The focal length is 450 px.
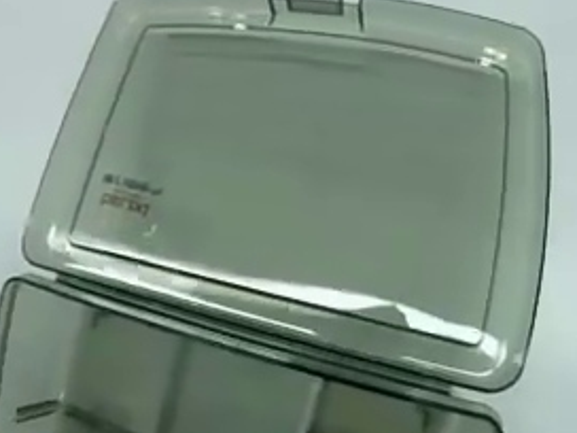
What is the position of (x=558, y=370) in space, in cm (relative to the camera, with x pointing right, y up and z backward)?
(10.3, -5.1, -13.8)

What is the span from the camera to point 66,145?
0.483 feet

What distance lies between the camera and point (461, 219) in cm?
12.9

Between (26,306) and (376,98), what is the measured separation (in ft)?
0.451

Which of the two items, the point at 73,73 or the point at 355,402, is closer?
the point at 355,402

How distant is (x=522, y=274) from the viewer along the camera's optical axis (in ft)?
0.380

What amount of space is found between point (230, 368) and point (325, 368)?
0.059 metres

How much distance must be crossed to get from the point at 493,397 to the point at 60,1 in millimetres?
281

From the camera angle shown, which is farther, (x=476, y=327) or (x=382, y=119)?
(x=382, y=119)

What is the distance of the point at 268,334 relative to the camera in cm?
11.8

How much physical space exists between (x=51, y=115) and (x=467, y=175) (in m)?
0.183

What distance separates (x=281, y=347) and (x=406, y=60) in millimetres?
101

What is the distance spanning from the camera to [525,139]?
0.128 metres

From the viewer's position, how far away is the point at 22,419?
13.8 cm

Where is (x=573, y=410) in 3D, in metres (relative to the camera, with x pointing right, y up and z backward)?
(0.112, -0.066, -0.133)

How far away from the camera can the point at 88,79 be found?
0.154 meters

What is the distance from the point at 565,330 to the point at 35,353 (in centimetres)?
19.8

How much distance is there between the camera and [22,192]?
0.189 meters

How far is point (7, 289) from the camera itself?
0.421ft

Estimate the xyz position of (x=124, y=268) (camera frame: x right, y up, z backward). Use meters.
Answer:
(-0.052, -0.016, -0.135)

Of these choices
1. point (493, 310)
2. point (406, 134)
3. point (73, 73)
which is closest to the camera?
point (493, 310)

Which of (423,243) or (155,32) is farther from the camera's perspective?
(155,32)

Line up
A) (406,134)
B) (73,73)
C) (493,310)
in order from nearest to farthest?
1. (493,310)
2. (406,134)
3. (73,73)
